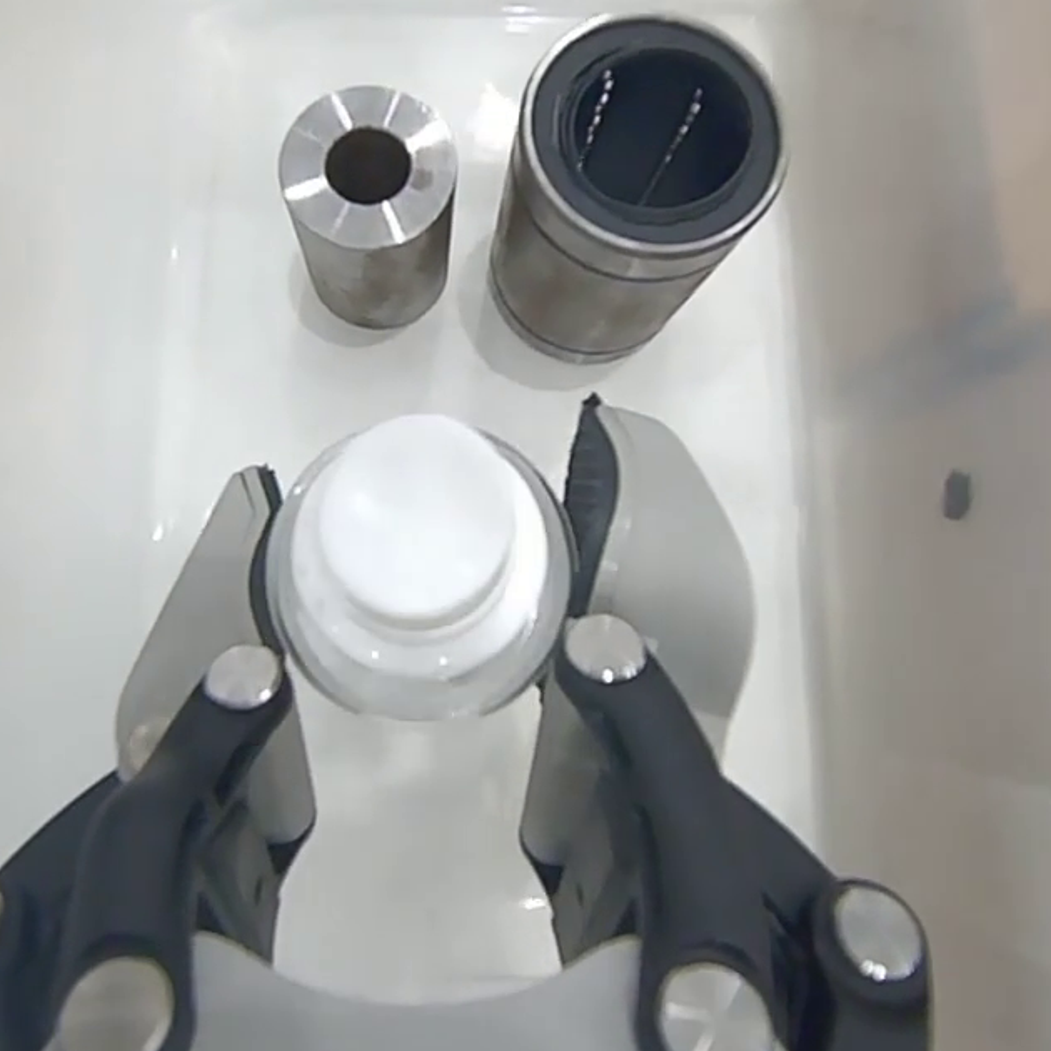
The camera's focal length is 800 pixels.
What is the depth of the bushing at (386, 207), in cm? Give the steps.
Real span ≈ 3.4 cm
Edges: (287, 207), (451, 207)
Apparent span = 451 - 287 = 164 px
Distance from the camera = focal length × real span / apparent span = 800 × 3.4 / 164 = 16.6 cm
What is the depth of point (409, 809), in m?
0.198
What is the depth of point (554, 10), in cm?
22.9
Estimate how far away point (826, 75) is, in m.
0.208
